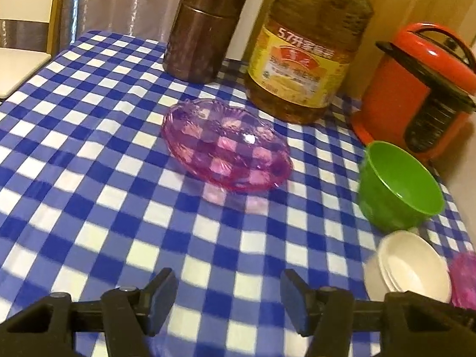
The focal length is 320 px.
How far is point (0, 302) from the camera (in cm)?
21.4
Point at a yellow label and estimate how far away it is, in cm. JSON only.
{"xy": [290, 66], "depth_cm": 47.6}
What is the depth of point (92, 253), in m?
0.28
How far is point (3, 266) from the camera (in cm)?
23.6
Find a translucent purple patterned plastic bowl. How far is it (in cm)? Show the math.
Position in the image: (226, 146)
Edges: (164, 120), (290, 171)
Apparent span = sqrt((290 - 164)**2 + (171 - 120)**2) = 136 px
Actual span ~ 20.0 cm
Depth = focal length * actual span / apparent span = 320 * 20.0 / 136 = 47.1 cm
